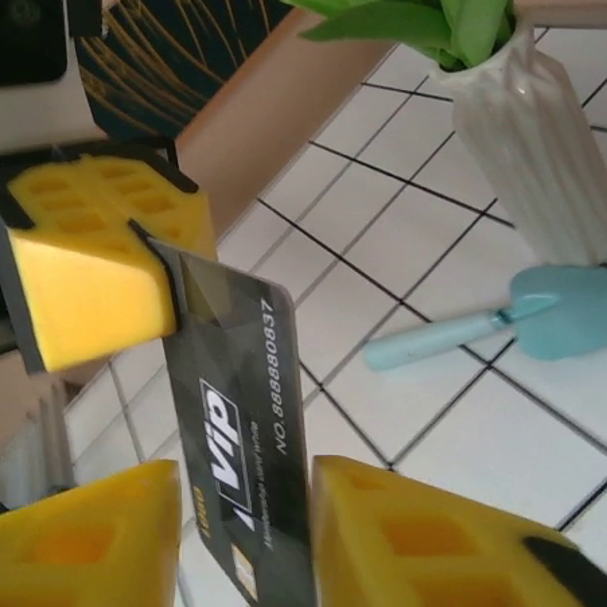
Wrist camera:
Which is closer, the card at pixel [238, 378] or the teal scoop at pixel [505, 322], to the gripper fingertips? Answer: The card
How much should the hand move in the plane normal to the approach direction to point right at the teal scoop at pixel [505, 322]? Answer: Right by 176 mm and down by 103 mm
